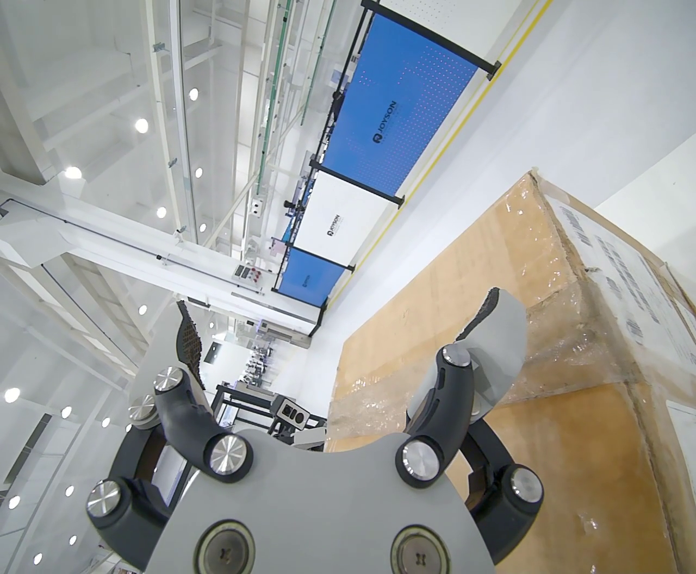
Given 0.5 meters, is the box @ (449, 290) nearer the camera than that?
yes
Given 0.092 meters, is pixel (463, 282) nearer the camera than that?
no
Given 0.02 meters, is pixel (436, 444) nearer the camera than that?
no
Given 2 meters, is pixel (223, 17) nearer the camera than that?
no
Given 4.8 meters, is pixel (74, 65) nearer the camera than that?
yes
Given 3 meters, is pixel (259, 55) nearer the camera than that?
no
